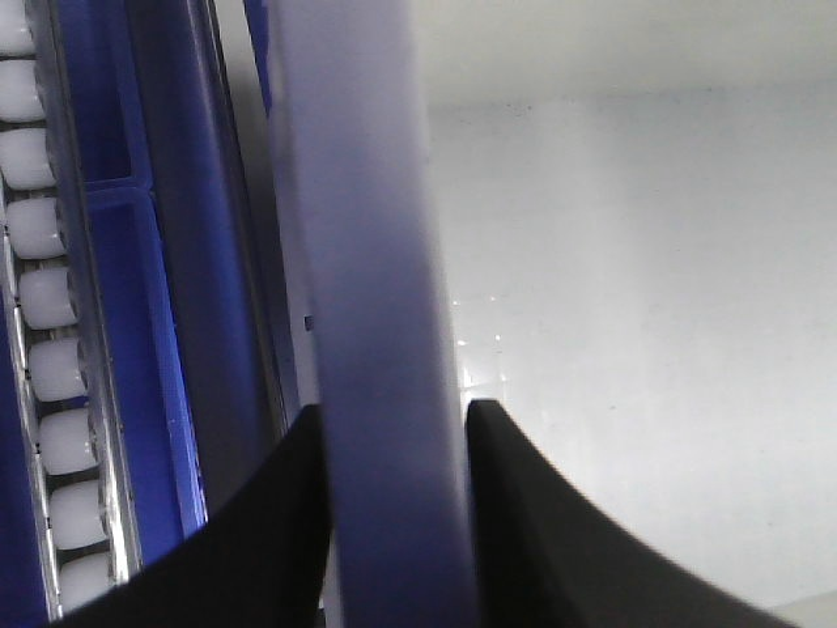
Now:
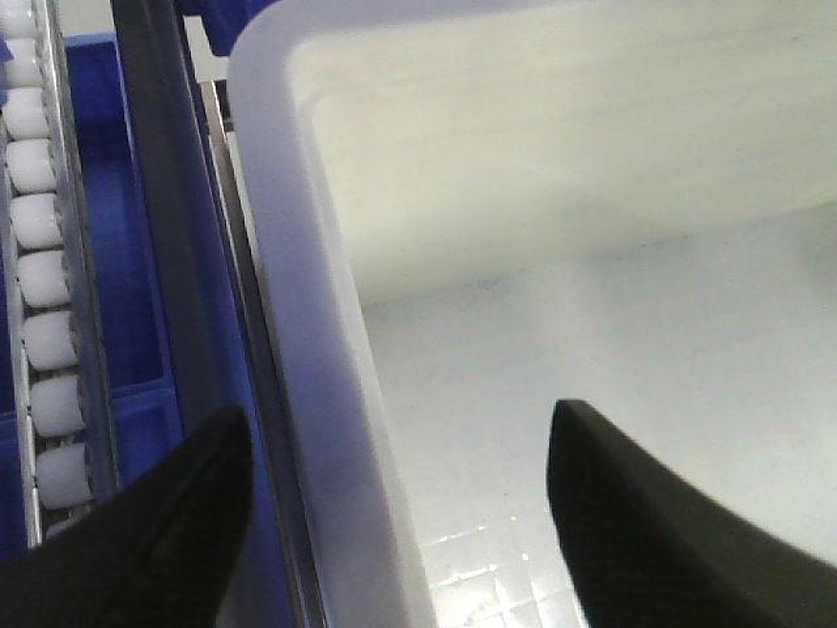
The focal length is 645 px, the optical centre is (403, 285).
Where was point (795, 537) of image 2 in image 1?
[720, 335]
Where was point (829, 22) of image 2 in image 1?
out of view
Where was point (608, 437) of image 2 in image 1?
on the gripper
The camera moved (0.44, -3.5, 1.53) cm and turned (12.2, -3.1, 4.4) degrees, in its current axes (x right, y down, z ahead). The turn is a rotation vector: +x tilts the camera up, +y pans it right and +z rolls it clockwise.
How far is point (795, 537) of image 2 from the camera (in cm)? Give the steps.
Same point in image 1: (720, 335)
Lens distortion: small
Corrected for the turn = (720, 335) rotated by (-12.2, 3.1, -4.4) degrees = (786, 453)
Disparity in y = 453 - 537 = -84 px
Pixels from centre = 453 - 285 = 168 px
Depth = (focal length · move down - pixels from centre · move ahead) / disparity = (645 · (-3.5) - 168 · 1.53) / (-84) = (-2257.5 - 257.04) / (-84) = -2514.54 / (-84) = 29.9 cm
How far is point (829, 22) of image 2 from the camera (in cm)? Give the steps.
Same point in image 1: out of view, so can't triangulate
Estimated depth ≈ 20.0 cm
